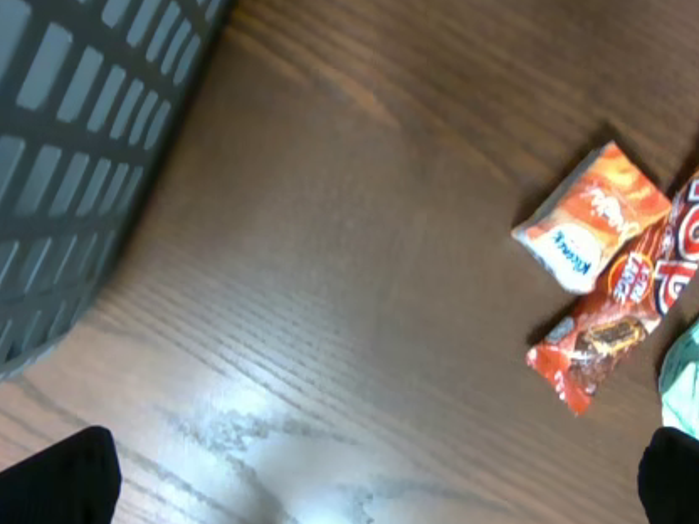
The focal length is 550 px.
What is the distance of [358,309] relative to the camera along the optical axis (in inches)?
13.11

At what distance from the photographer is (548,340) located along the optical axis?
31.6 centimetres

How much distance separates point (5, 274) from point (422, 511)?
0.868 feet

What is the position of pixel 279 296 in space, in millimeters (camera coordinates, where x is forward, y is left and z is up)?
(335, 42, -21)

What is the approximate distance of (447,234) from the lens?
32.9 cm

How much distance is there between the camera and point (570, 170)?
32.4 cm

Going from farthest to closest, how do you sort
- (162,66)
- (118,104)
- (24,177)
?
(162,66), (118,104), (24,177)

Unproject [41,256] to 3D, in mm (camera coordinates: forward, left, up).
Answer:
(227, 125, 2)

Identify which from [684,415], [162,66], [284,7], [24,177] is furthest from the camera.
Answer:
[284,7]

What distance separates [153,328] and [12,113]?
7.66 inches

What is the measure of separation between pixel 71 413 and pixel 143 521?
8.1cm

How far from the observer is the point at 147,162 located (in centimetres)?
30.1

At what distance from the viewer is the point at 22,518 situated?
74 mm

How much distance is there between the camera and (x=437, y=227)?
0.329 metres

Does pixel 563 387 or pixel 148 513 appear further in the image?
pixel 148 513

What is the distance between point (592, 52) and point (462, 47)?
3.07 inches

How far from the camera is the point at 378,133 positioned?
0.327 meters

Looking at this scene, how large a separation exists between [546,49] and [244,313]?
9.52 inches

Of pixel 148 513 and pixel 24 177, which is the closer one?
pixel 24 177

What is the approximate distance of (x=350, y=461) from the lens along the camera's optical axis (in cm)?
33.8

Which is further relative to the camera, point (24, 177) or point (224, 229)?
point (224, 229)

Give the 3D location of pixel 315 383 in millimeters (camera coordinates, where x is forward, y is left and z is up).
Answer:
(336, 21, -75)

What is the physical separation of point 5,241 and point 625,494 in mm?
358
